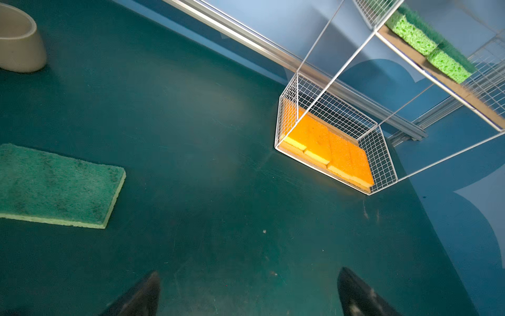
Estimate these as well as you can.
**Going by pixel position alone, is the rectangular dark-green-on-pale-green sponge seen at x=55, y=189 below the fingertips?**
no

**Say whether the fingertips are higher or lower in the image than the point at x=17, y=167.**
lower

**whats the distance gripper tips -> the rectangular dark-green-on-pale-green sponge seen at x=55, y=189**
0.234 m

